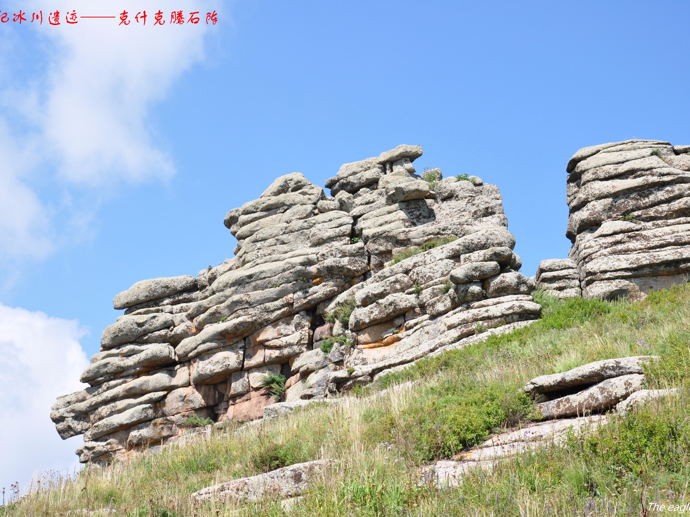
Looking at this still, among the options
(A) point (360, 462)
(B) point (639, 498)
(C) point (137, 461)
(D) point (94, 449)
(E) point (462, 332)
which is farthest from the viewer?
(D) point (94, 449)

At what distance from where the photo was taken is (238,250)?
33.3 meters

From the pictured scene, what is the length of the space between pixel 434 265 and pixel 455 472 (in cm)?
1647

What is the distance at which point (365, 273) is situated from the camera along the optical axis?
28610 mm

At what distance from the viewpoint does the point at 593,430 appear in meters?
8.40

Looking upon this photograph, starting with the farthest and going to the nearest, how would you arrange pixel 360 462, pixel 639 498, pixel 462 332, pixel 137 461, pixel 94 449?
1. pixel 94 449
2. pixel 462 332
3. pixel 137 461
4. pixel 360 462
5. pixel 639 498

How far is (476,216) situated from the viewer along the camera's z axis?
29.2 m

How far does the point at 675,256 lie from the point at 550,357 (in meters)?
11.5

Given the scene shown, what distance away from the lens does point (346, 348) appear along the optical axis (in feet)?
82.7

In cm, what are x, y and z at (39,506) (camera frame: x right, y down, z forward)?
(-575, 468, 1113)

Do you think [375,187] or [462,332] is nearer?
[462,332]

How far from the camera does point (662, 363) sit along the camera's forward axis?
997 cm

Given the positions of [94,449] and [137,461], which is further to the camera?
[94,449]

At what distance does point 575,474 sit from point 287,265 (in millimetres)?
22735

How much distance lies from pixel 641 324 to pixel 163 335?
910 inches

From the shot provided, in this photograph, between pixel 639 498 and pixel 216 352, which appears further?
pixel 216 352

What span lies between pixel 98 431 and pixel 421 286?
17.1 meters

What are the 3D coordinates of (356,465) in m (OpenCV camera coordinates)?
(0.17, 3.06, 8.75)

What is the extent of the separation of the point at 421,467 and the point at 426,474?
917mm

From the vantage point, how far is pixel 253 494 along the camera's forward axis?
29.8 feet

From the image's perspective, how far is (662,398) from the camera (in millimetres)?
8543

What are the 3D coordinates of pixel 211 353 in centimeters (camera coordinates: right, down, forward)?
(-652, 467, 2895)

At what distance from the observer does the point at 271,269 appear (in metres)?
29.2
